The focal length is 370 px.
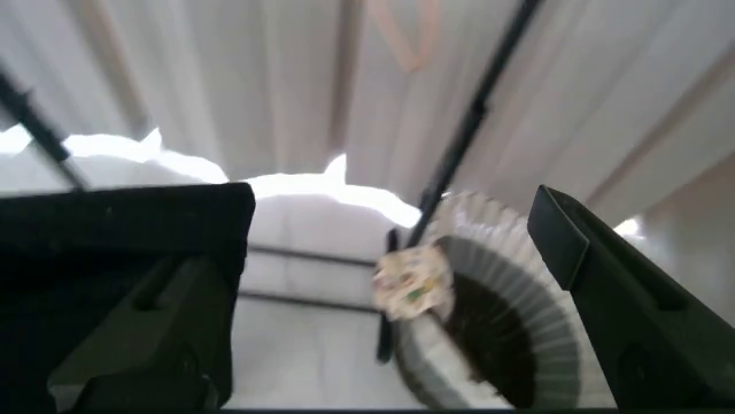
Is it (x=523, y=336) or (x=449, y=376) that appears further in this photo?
(x=523, y=336)

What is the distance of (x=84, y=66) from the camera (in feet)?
3.32

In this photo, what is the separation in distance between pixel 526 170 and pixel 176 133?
110.9cm

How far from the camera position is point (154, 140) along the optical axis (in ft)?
4.12

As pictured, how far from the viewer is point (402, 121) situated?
1.08 m

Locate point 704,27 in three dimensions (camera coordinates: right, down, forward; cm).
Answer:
(68.1, -35.8, 72.7)

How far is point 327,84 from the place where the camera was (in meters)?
1.01

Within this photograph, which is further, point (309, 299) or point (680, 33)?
point (309, 299)

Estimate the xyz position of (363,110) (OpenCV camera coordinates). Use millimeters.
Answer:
(0, -277, 1075)

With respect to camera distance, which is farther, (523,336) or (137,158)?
(137,158)

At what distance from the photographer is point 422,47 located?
885 millimetres

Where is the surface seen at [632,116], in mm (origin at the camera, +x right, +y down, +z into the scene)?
(665, -222, 902)

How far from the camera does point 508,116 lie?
96.3 centimetres

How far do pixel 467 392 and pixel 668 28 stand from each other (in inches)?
32.07

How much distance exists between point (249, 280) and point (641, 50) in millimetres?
1119

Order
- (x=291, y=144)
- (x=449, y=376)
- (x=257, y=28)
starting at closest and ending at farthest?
1. (x=449, y=376)
2. (x=257, y=28)
3. (x=291, y=144)

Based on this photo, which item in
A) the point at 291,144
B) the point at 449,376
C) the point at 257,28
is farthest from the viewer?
the point at 291,144

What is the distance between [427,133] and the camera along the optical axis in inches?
43.35

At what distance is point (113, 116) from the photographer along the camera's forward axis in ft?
3.80

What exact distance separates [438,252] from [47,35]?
3.693 ft

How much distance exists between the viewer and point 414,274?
2.074 ft

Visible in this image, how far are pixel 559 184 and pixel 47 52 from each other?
1497 mm

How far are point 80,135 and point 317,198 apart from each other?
828 mm
